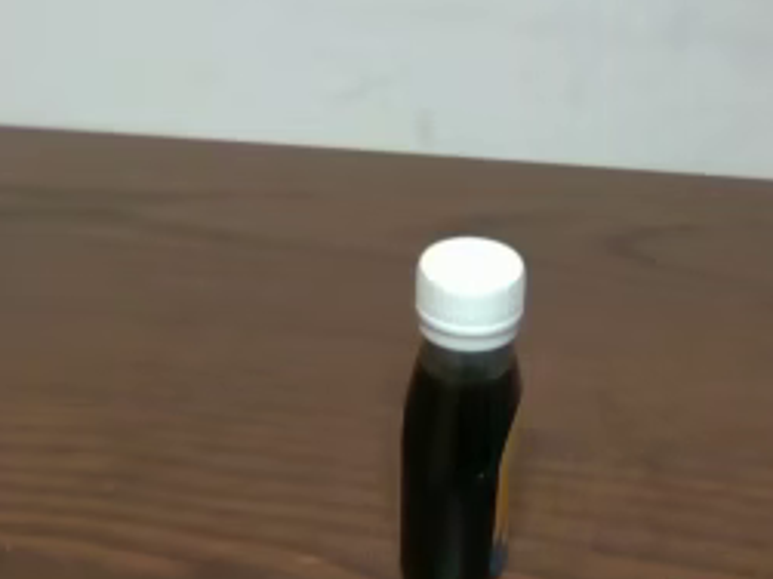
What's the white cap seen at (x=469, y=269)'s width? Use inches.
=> 1.1 in
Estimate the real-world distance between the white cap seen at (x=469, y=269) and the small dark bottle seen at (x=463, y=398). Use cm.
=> 3.7 cm
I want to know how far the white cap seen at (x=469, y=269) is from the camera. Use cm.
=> 27.1 cm
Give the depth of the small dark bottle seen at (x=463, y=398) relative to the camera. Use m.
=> 0.280 m
